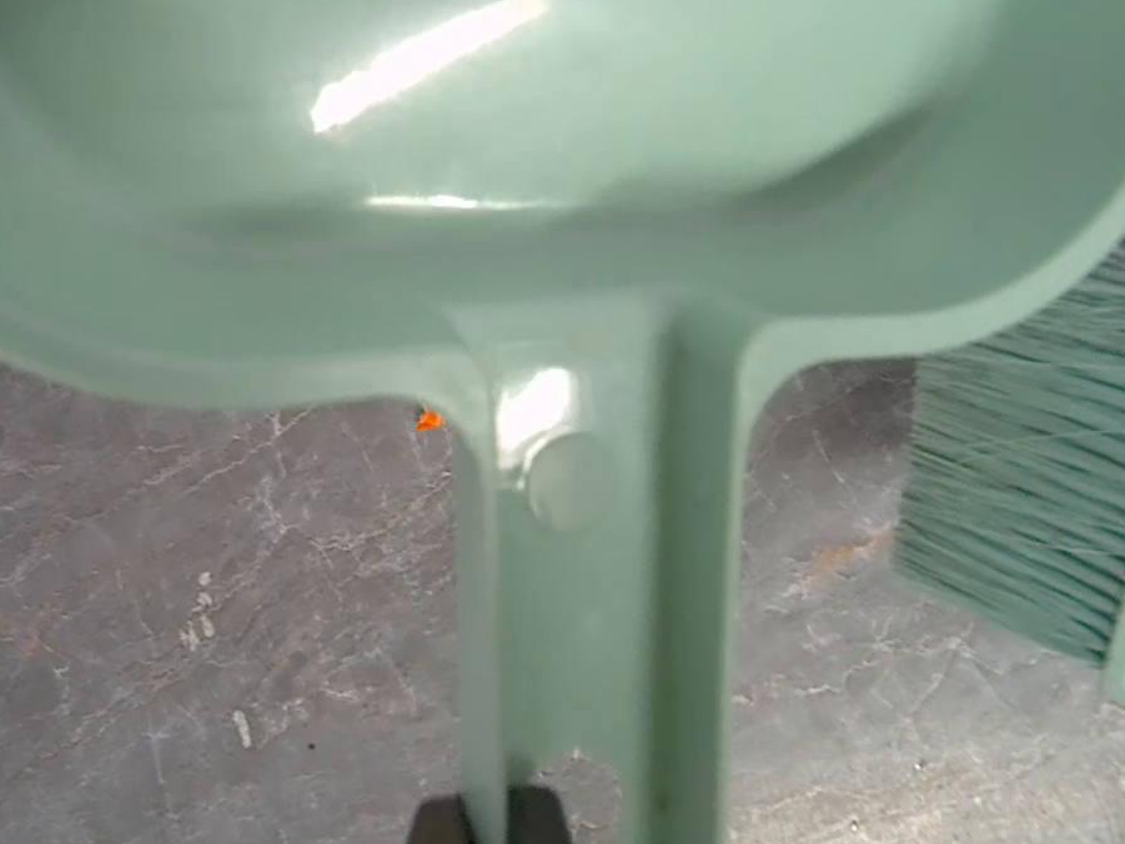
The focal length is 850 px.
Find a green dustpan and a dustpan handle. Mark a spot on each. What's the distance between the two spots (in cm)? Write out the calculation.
Green dustpan: at (547, 34), depth: about 9.6 cm
Dustpan handle: at (606, 430), depth: about 8.4 cm
Offset in the image plane: about 4.1 cm
Depth offset = 9.6 - 8.4 = 1.2 cm
Total distance = sqrt(offset in the image plane^2 + depth offset^2) = sqrt(4.1^2 + 1.2^2) = 4.3 cm
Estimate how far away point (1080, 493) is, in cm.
21.3
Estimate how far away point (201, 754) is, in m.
0.412
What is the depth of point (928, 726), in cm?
33.1
